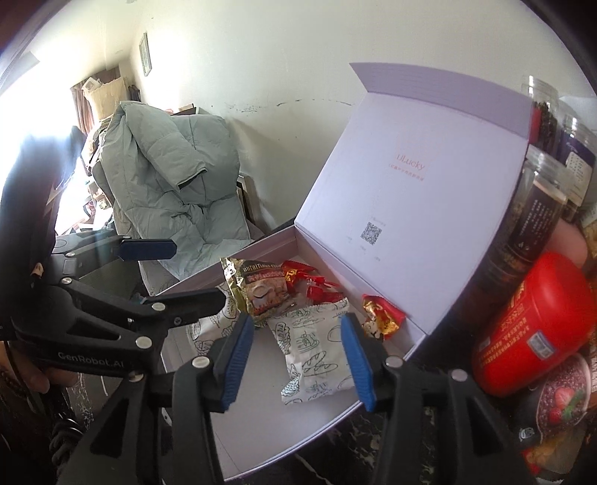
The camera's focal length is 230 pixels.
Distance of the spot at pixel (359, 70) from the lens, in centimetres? 21.2 centimetres.
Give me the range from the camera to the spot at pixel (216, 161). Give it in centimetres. 68.5 centimetres.
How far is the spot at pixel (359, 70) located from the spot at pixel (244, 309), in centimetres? 31.9 centimetres.
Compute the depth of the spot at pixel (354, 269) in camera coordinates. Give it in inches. 9.7 inches.
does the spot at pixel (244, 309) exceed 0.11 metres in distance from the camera Yes.
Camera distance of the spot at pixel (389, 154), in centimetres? 22.5 centimetres.
